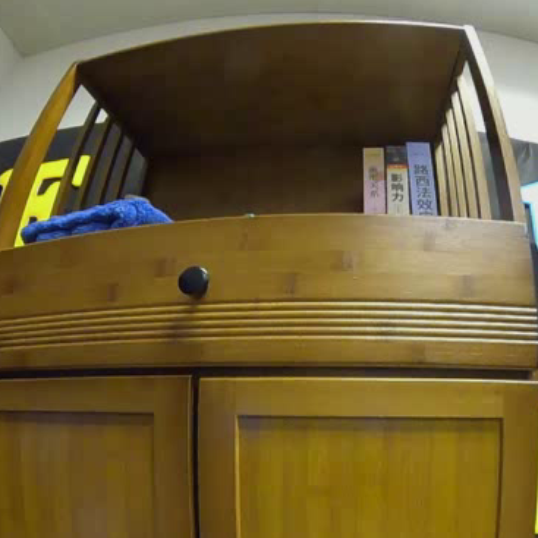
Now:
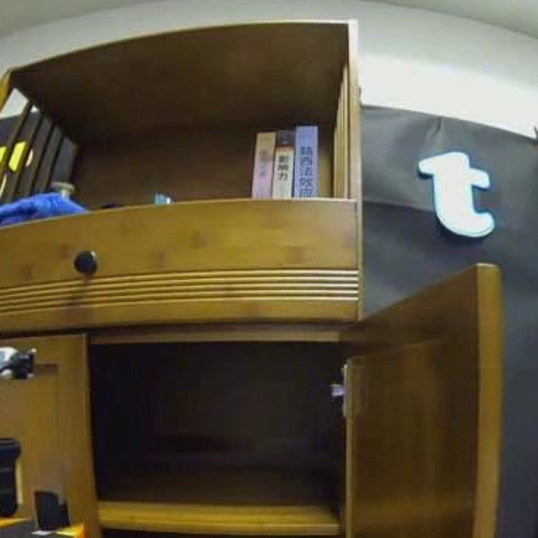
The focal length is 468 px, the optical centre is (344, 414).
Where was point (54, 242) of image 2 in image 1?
[147, 256]
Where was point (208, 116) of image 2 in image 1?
[298, 129]
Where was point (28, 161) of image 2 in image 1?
[94, 176]
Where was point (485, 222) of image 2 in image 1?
out of view
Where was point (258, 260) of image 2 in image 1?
[419, 290]
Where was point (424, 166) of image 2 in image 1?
[523, 194]
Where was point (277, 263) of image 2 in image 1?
[443, 295]
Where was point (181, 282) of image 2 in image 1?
[321, 313]
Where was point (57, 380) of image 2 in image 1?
[153, 432]
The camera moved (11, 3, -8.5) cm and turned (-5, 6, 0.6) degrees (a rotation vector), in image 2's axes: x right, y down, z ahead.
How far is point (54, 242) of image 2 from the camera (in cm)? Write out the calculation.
Same point in image 1: (147, 256)
Lens distortion: too large to triangulate
Depth by eye: about 41.9 cm
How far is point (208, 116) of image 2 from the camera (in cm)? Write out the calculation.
Same point in image 1: (298, 129)
Lens distortion: too large to triangulate
Depth by eye: about 71.9 cm
